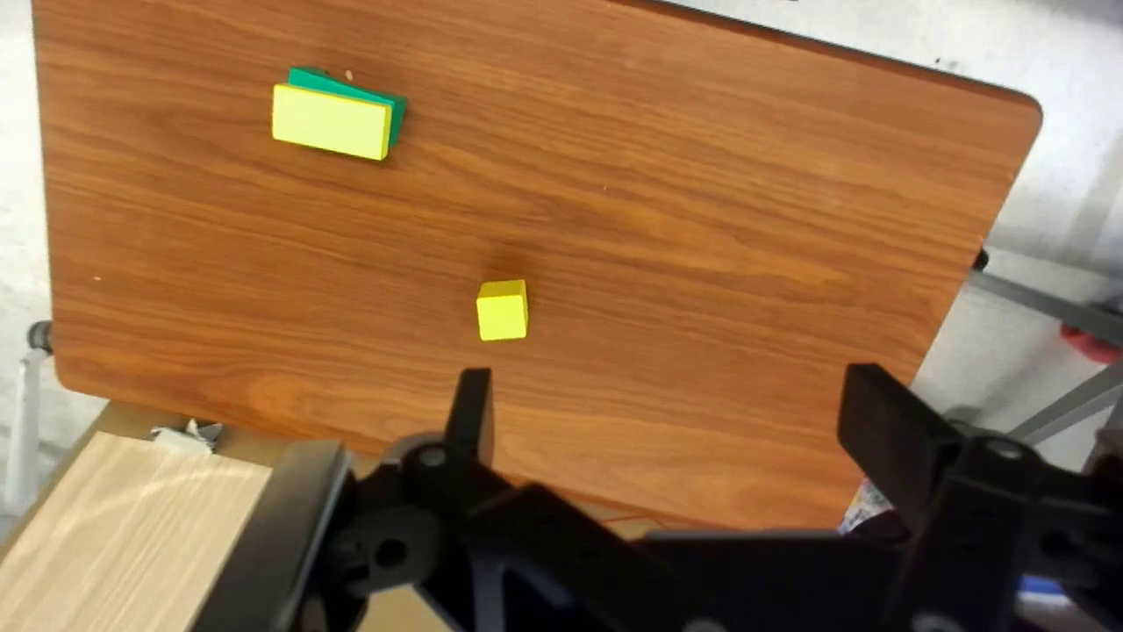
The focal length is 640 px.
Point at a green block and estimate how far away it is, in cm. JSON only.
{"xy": [310, 77], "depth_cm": 35.7}
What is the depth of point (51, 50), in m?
0.380
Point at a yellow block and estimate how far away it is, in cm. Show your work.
Location: (337, 124)
Opposite edges: (273, 110), (389, 134)
Apparent size = √((389 - 273)² + (134 - 110)²) = 118 px
Actual size ≈ 6.2 cm
Depth = focal length · actual size / apparent size = 640 · 6.2 / 118 = 33.6 cm
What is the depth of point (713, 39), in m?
0.362
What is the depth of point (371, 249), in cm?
41.9
